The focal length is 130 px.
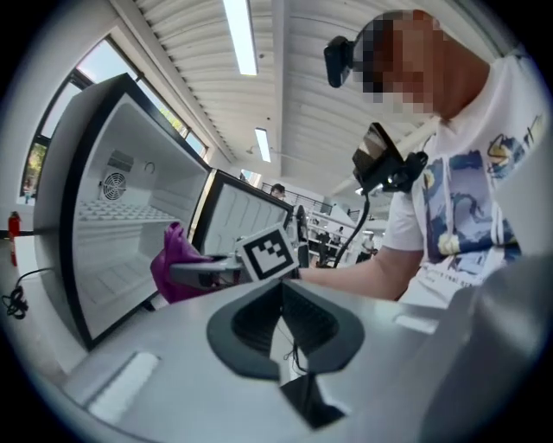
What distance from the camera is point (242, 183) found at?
46.1 cm

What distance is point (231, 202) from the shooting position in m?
0.448

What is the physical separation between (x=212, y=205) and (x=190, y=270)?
0.294 metres

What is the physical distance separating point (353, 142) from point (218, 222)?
8.078 ft

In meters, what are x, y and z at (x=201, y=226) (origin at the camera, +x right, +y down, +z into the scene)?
(-0.253, 0.028, 0.391)

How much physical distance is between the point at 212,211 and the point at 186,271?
28.6 cm

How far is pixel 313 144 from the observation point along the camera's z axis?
7.587 feet

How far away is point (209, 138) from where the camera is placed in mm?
2748

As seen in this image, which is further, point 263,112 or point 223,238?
point 263,112

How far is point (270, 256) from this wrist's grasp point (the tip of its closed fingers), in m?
0.046

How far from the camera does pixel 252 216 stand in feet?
1.671

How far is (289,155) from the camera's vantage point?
2916 mm

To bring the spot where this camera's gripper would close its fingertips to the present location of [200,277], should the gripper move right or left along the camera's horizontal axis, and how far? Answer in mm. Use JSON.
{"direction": "left", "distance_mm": 112}

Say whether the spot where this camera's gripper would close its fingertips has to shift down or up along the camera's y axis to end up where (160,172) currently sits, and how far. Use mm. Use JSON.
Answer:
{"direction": "up", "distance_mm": 218}

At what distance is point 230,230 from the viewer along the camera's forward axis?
0.463 meters

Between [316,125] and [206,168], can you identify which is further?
[316,125]

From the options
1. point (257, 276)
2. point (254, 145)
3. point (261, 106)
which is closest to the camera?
point (257, 276)

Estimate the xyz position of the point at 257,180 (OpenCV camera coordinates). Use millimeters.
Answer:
(-685, -1188, 4004)

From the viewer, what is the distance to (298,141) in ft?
7.786

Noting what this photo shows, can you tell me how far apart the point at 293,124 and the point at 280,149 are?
28.09 inches

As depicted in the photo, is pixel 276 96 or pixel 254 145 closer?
pixel 276 96

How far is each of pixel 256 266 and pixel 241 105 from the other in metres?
2.612

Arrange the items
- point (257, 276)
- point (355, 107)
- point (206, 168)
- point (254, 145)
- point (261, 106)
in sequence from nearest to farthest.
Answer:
point (257, 276)
point (206, 168)
point (355, 107)
point (261, 106)
point (254, 145)

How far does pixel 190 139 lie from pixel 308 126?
2.700m

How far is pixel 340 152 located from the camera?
229.1 centimetres

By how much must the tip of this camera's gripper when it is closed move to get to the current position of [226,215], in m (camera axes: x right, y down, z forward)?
(-0.193, -0.064, 0.336)

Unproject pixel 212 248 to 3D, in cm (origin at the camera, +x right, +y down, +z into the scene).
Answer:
(-23.4, 11.0, 42.8)
